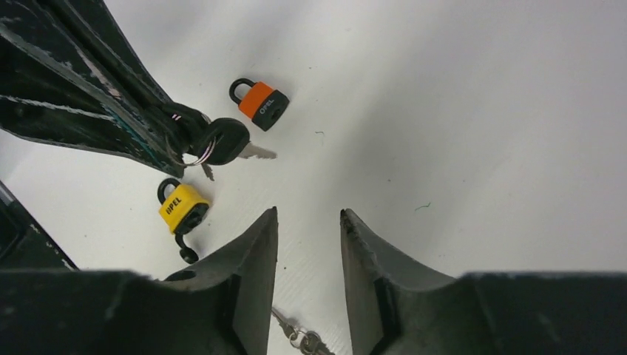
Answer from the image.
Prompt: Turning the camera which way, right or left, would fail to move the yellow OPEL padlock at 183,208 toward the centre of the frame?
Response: Right

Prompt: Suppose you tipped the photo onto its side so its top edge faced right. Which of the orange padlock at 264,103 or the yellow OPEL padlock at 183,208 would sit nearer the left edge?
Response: The yellow OPEL padlock

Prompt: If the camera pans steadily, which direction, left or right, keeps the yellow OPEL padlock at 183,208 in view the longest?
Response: Left

